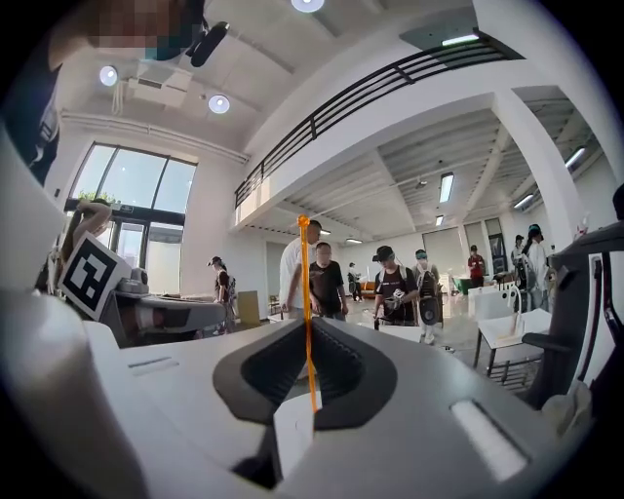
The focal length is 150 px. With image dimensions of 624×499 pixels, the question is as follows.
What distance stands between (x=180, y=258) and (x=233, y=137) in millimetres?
3911

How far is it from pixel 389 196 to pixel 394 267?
2.066 meters

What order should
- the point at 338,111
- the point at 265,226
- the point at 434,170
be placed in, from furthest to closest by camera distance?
the point at 265,226, the point at 434,170, the point at 338,111

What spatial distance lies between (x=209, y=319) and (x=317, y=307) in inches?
67.98

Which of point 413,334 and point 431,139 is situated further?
point 431,139

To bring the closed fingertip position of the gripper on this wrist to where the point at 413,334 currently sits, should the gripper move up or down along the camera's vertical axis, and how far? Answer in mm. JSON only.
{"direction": "down", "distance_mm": 716}

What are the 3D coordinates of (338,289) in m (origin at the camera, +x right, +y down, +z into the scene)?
(0.334, 0.532, 1.805)

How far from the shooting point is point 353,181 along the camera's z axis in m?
2.376

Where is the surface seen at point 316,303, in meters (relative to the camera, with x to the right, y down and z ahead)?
(0.050, 0.685, 1.743)

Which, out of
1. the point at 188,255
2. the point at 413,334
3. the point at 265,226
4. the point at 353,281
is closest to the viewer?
the point at 413,334

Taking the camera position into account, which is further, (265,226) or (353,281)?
(353,281)

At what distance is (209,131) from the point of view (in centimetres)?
314.8

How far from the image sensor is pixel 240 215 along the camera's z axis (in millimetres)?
3154

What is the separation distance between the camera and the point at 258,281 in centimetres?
423.1

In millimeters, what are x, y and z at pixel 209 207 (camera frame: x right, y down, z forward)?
(-2798, -1109, 3451)

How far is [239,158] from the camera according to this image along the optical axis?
3.962 m

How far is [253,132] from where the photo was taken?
10.932ft

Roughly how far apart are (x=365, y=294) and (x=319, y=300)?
507.3cm

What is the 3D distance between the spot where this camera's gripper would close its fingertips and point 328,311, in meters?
1.797

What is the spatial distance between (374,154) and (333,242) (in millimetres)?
4014

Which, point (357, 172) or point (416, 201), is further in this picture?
point (416, 201)

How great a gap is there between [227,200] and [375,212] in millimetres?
4196

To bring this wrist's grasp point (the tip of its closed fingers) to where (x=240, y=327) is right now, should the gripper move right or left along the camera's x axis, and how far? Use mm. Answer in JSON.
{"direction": "left", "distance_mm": 1760}

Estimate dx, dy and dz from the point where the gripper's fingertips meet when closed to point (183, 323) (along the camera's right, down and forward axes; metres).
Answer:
(-0.127, 0.026, 0.008)

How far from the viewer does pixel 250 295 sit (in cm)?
389.4

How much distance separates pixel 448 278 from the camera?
417.2 cm

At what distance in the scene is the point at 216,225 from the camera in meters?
3.565
